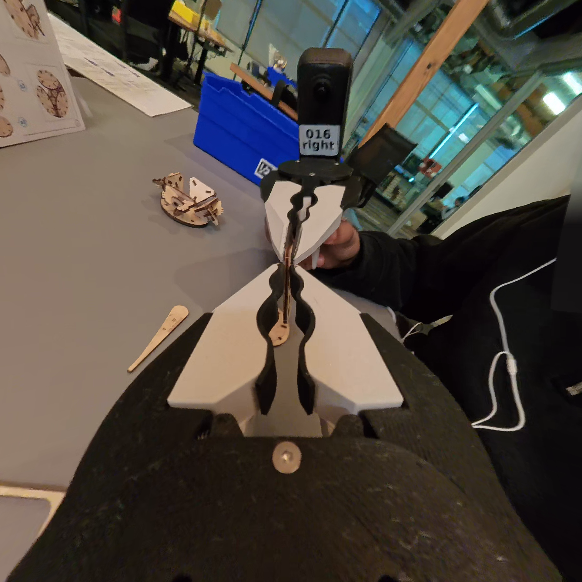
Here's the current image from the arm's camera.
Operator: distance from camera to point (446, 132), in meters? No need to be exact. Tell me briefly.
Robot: The estimated depth of point (446, 132) from the camera is 4.91 m.
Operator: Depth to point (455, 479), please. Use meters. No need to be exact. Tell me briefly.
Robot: In this image, the depth of point (455, 479) is roughly 0.05 m.
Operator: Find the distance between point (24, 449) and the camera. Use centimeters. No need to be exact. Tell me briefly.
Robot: Relative to the camera, point (24, 449) sits at a depth of 10 cm.
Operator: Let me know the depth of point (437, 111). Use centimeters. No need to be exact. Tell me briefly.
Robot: Relative to the camera, point (437, 111) sits at a depth of 487 cm.
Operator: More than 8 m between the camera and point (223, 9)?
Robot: no
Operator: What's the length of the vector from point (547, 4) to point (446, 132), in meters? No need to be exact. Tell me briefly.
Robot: The distance from point (547, 4) to point (446, 132) is 2.79 m.
